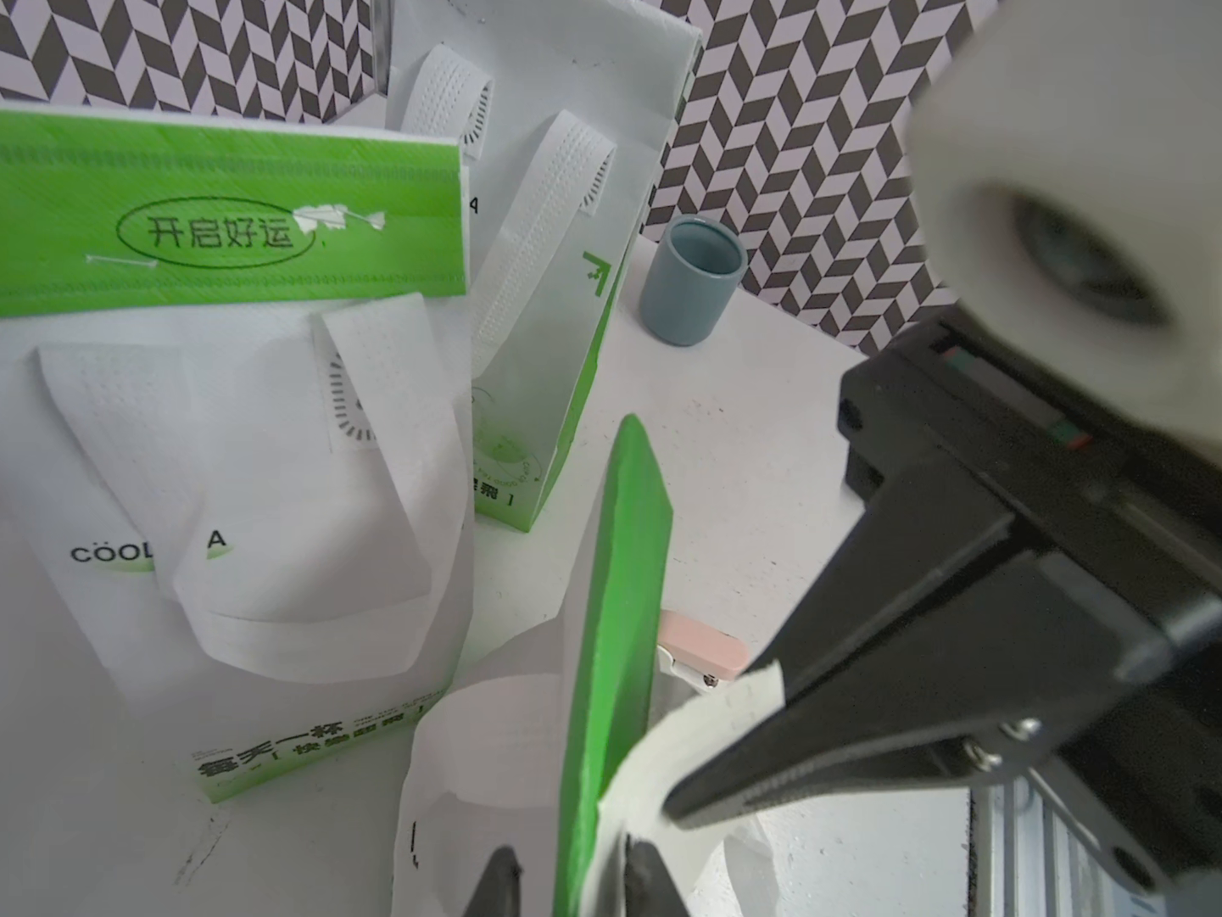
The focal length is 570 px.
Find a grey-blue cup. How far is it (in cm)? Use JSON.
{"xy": [697, 267], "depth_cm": 49.6}
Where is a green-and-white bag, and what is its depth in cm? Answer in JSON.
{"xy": [171, 299], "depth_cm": 12.0}
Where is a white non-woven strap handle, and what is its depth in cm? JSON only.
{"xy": [567, 171], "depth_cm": 23.2}
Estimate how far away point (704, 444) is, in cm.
46.5
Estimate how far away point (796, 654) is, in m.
0.104
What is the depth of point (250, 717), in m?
0.225
